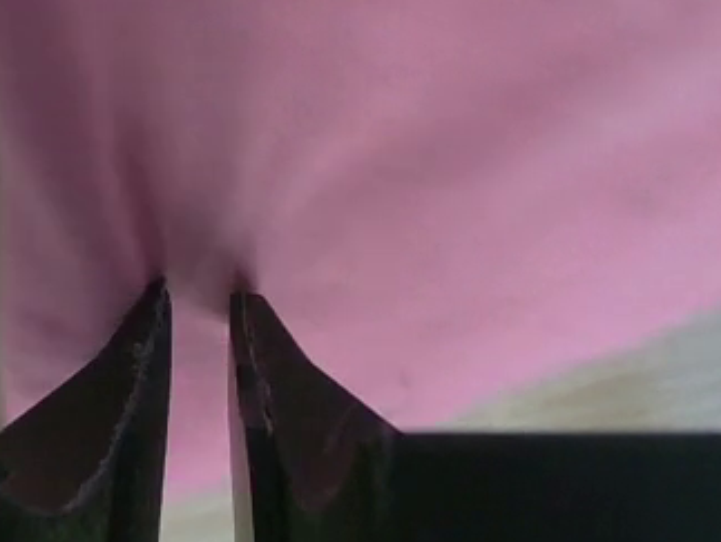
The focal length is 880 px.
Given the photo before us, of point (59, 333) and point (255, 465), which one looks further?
point (59, 333)

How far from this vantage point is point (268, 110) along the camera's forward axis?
0.437ft

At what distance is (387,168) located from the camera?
0.158 metres

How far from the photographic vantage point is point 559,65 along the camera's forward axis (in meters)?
0.159

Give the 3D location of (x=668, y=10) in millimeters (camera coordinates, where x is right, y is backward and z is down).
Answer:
(54, -162, -47)

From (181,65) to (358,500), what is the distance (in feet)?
0.294

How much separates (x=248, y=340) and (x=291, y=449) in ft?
0.119

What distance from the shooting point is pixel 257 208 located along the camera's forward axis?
15.0 cm

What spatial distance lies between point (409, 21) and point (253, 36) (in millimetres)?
25

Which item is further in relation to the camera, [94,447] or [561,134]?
[561,134]

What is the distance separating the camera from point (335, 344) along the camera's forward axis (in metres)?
0.196

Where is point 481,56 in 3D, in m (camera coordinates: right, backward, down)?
(0.020, -0.146, -0.035)

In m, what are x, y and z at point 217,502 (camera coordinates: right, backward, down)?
(-0.042, -0.259, 0.068)

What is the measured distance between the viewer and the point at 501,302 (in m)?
0.218

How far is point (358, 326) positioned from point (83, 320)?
66 millimetres

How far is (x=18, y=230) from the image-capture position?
0.425ft

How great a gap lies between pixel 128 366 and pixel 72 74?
0.040 meters

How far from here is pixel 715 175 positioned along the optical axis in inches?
8.76

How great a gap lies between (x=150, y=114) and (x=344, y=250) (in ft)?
0.193

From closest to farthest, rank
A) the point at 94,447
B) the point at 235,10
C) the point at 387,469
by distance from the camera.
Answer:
the point at 387,469 < the point at 94,447 < the point at 235,10

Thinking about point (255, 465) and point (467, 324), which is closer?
point (255, 465)

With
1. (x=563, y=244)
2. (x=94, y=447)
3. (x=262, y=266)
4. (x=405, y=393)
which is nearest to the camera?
(x=94, y=447)

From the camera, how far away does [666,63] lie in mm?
174
